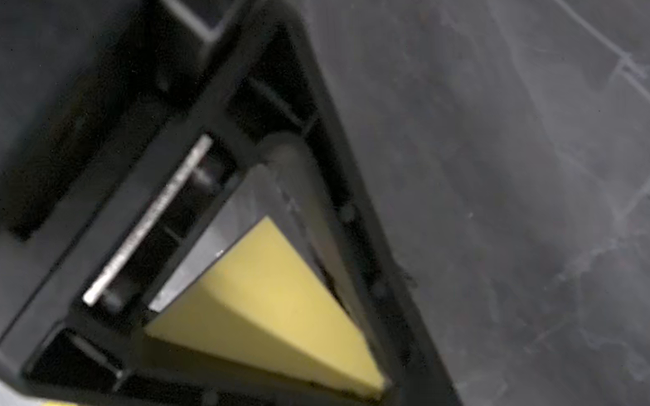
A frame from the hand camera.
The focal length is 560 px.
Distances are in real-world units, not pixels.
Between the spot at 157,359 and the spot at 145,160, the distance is 3.0cm.
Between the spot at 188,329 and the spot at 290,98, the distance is 3.9cm.
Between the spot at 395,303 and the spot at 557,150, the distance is 12.9cm.
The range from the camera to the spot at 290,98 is 8.6cm.
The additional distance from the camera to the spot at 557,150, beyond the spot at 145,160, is 13.8cm.
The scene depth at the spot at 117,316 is 7.6cm.
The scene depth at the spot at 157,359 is 8.2cm.
